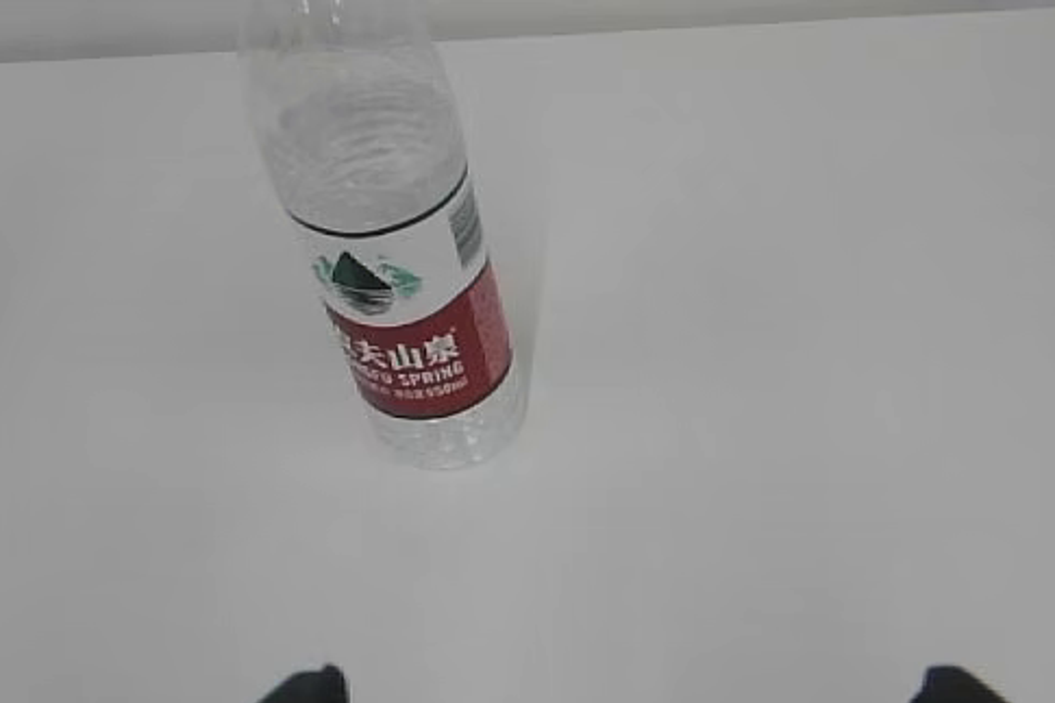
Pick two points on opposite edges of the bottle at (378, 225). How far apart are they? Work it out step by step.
Actual size ≈ 5.6 cm
Edges: (305, 248), (473, 196)
Size in the image = √((473 − 305)² + (248 − 196)²) = 176 px
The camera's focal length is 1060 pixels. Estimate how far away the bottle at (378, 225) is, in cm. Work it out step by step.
Distance from the camera = focal length × actual size ÷ size in the image = 1060 × 5.6 ÷ 176 = 33.7 cm
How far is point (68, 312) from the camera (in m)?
0.500
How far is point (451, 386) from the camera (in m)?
0.391
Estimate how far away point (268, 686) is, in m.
0.374
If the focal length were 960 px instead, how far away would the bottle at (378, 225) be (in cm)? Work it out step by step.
Distance from the camera = focal length × actual size ÷ size in the image = 960 × 5.6 ÷ 176 = 30.5 cm
